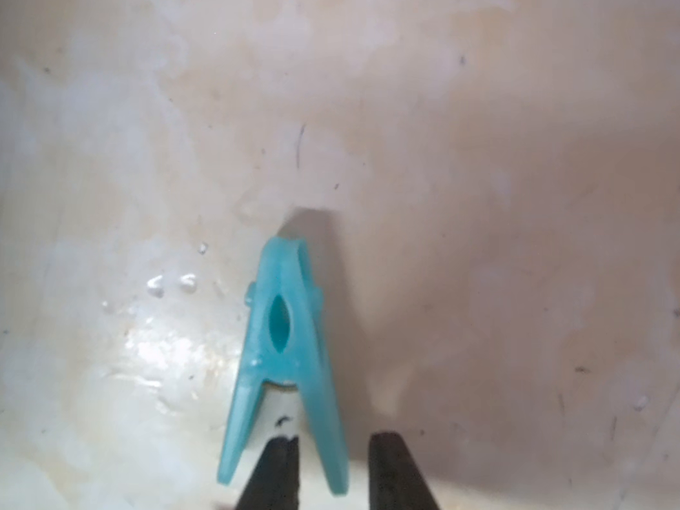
- How far forward, along the gripper's axis, is the light-blue clothespin seen at [287, 354] from the tips of the jaws, in mm?
- 12 mm
- In this picture, the light-blue clothespin seen at [287, 354] is left of the gripper or right?
- Left
